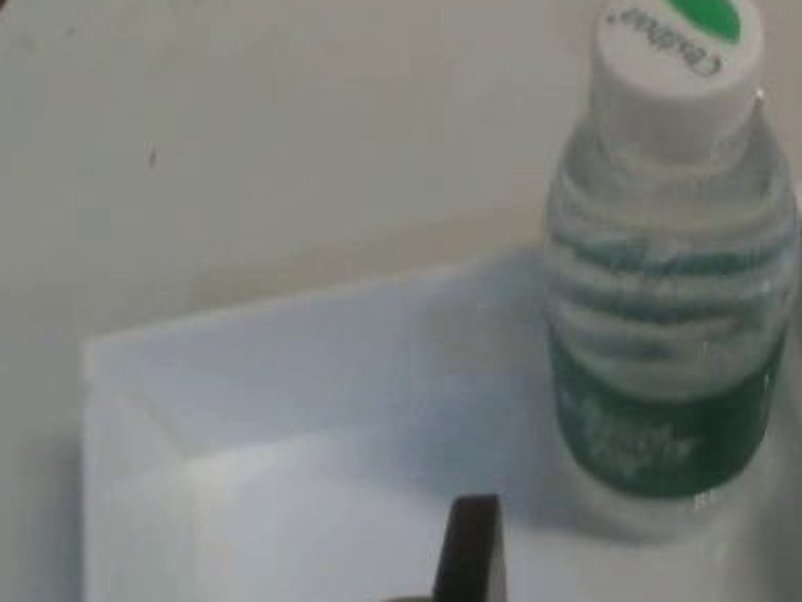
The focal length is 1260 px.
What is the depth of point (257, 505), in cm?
39.8
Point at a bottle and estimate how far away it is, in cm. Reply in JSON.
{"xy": [671, 261], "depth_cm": 26.2}
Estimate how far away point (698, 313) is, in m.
0.271
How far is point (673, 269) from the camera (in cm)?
26.4
